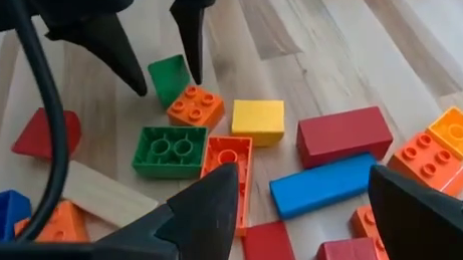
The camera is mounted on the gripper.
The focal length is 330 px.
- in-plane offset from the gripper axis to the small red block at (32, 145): Left 0.184 m, down 0.039 m
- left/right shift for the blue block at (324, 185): Right 0.021 m
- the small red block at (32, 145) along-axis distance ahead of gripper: 0.111 m
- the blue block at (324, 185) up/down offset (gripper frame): Down 0.060 m
